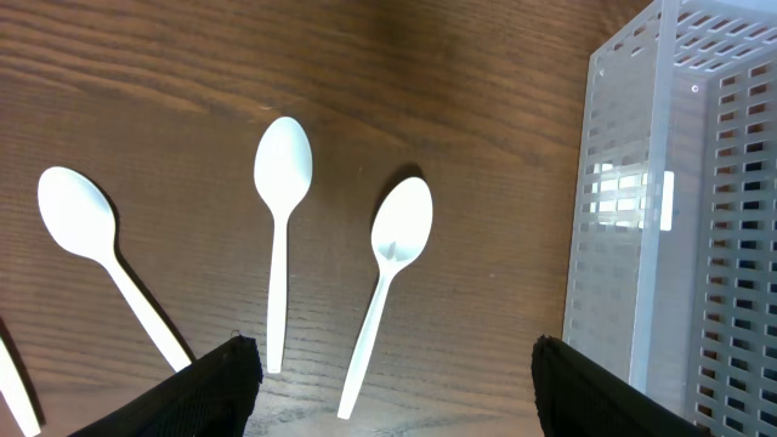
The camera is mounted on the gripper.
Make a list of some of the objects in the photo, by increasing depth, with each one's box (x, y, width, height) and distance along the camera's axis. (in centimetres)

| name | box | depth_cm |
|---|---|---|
| white plastic spoon | [38, 166, 153, 207] | 24.5 |
| white plastic spoon | [254, 117, 58, 256] | 25.9 |
| white plastic spoon | [338, 177, 95, 242] | 26.5 |
| gray plastic basket | [563, 0, 214, 436] | 30.1 |

